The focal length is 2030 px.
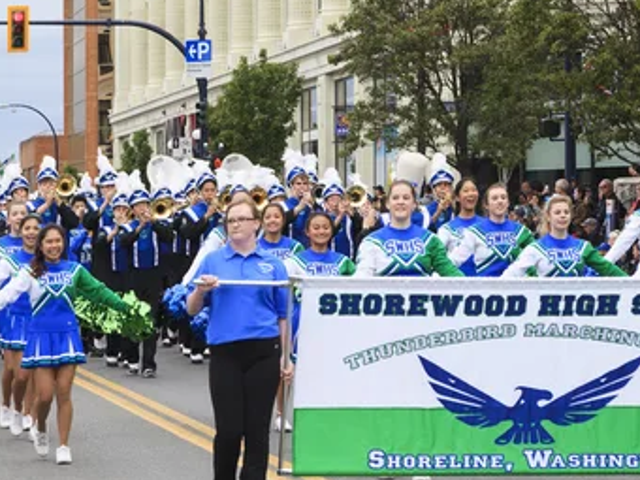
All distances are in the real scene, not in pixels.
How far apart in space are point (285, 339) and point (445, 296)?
862mm

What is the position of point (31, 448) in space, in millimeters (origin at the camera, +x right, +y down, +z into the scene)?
(-2028, 1467, 14304)

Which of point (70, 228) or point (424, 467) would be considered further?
point (70, 228)

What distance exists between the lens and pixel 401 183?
12886 millimetres

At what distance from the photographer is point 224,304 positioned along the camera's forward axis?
1040 cm

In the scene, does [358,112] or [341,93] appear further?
[341,93]

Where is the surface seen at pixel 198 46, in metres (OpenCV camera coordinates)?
(-2.64, -4.21, 44.05)

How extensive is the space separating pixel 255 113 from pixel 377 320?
47597 mm

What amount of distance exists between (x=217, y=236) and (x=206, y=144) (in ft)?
105

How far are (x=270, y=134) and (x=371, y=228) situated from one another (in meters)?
35.5

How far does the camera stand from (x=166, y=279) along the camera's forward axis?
23408 millimetres

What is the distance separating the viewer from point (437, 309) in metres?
10.6

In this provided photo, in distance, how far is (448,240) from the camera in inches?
589

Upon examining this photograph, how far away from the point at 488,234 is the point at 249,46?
5855 cm

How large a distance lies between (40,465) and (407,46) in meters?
25.9

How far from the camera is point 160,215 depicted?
22697mm

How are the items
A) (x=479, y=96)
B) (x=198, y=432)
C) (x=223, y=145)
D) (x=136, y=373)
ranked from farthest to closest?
(x=223, y=145)
(x=479, y=96)
(x=136, y=373)
(x=198, y=432)

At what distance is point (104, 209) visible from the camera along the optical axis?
2383cm

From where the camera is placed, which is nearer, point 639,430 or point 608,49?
point 639,430

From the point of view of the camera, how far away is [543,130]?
41712 millimetres

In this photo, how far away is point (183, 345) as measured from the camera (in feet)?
76.6

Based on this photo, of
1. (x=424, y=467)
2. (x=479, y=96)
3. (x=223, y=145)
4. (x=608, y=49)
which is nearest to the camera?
(x=424, y=467)

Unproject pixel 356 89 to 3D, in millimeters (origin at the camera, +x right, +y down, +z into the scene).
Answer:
(1062, -4358, 58578)
